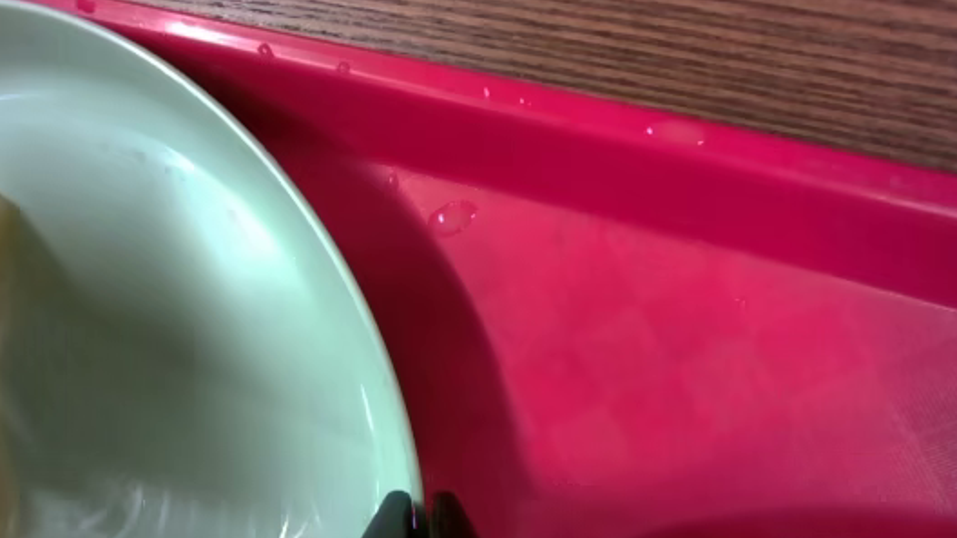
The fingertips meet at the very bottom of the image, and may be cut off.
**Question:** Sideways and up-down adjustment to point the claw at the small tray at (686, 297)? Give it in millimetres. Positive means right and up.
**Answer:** 44, 32

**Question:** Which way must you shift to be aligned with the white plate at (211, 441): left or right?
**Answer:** left

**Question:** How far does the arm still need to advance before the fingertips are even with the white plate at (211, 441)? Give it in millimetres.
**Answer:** 24

